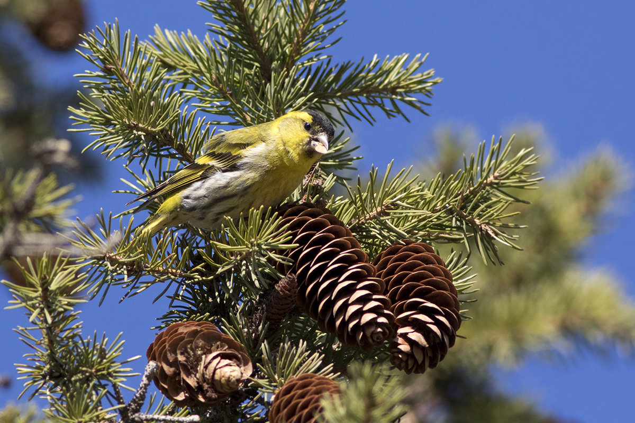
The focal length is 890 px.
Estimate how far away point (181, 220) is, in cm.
48.4
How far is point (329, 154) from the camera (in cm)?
49.3
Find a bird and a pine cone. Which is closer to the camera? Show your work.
Bird: pixel (240, 172), depth ≈ 50.8 cm
Pine cone: pixel (336, 277), depth ≈ 38.2 cm
Comparison: 38.2 < 50.8
Closer: pine cone
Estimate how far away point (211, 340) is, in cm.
36.5
